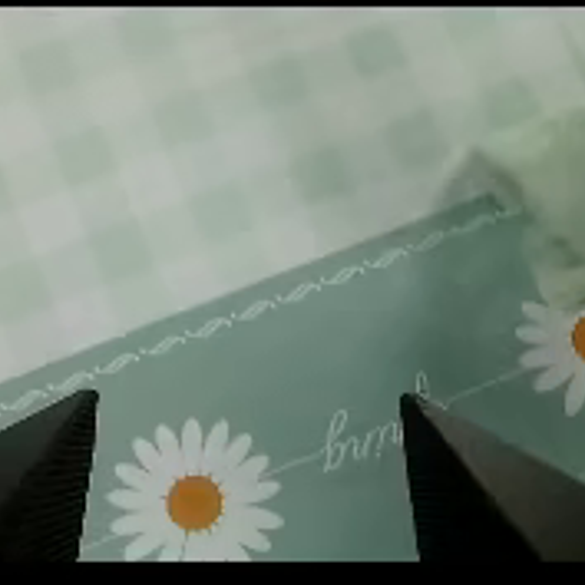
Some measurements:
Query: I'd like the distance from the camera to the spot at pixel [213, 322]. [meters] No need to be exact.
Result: I'd say 0.57 m.
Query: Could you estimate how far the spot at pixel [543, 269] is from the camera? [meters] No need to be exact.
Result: Roughly 0.59 m.
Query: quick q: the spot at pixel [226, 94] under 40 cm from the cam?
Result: no
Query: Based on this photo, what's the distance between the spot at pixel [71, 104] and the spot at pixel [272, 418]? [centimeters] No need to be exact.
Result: Close to 27 cm.
